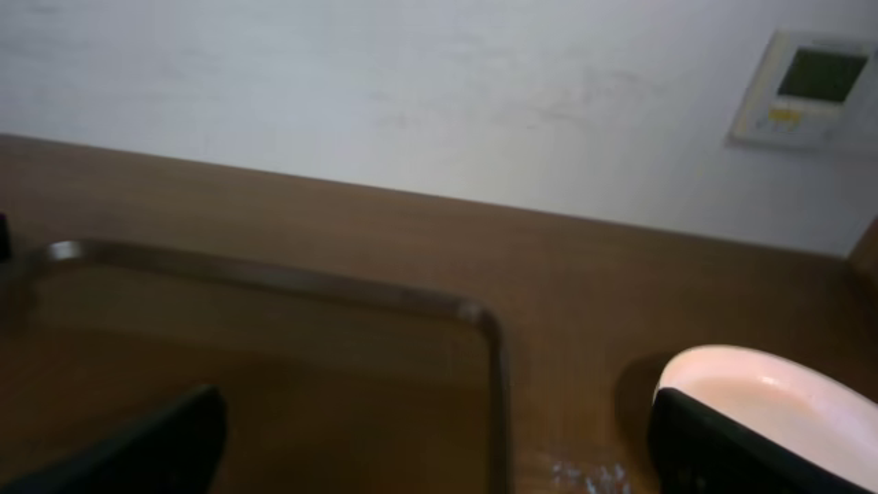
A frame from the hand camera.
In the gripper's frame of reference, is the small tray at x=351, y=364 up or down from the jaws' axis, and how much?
14.7 centimetres down

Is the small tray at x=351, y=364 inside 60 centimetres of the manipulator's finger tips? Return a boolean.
true

